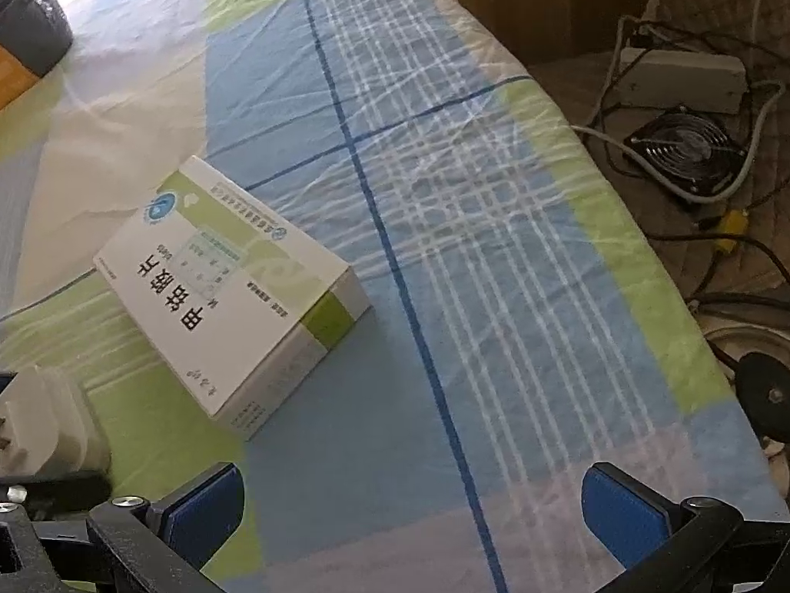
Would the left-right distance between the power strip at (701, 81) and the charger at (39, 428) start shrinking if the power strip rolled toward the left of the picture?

Yes.

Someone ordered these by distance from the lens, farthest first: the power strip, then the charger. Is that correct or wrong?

Correct.

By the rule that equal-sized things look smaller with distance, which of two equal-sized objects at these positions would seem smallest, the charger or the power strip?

The power strip.

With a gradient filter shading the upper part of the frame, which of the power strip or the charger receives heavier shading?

The power strip.

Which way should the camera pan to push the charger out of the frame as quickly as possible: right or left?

Right.

